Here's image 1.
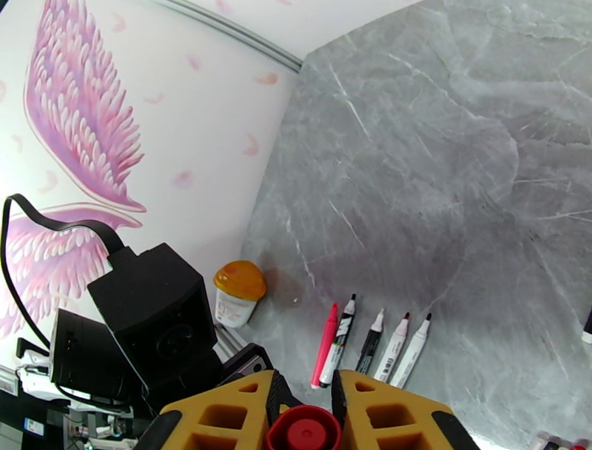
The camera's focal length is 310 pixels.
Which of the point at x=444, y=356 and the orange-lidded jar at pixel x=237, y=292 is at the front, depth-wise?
The point at x=444, y=356.
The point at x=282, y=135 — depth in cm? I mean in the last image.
Roughly 70 centimetres.
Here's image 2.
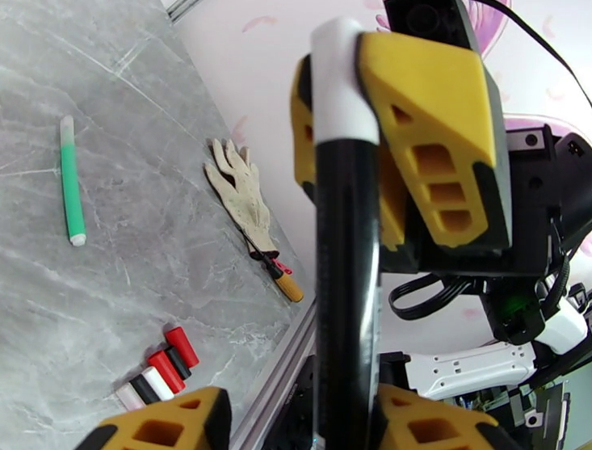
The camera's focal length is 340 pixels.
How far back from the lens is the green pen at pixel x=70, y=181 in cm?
Roughly 24 centimetres.
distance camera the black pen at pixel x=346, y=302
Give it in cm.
Roughly 7 centimetres.
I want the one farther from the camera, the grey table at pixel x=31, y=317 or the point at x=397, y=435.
The grey table at pixel x=31, y=317.
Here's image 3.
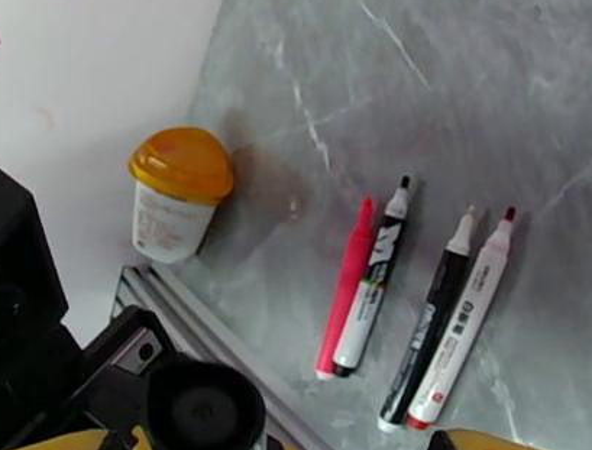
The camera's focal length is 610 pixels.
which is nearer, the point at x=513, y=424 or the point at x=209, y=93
The point at x=513, y=424.
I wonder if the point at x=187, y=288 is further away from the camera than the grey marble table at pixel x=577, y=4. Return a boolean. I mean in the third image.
True
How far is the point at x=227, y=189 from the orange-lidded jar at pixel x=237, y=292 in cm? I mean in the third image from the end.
Roughly 31 centimetres.
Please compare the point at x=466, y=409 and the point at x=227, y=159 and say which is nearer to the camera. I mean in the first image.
The point at x=466, y=409.
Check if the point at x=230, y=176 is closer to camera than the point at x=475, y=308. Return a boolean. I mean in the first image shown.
False
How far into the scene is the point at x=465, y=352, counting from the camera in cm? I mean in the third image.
Roughly 32 centimetres.
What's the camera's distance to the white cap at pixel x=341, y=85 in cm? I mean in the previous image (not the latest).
Roughly 7 centimetres.
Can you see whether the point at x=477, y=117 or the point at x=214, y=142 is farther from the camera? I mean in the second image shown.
The point at x=214, y=142.
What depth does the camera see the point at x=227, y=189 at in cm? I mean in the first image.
Roughly 74 centimetres.
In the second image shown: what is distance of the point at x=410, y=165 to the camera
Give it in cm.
Roughly 8 centimetres.
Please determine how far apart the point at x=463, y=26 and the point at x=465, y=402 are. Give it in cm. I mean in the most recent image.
Roughly 22 centimetres.
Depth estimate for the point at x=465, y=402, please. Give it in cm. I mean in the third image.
Roughly 32 centimetres.
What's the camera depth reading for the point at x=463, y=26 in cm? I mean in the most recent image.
Roughly 36 centimetres.
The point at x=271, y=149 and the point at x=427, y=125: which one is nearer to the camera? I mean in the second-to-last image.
The point at x=427, y=125.
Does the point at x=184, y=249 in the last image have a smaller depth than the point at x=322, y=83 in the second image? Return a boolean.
False
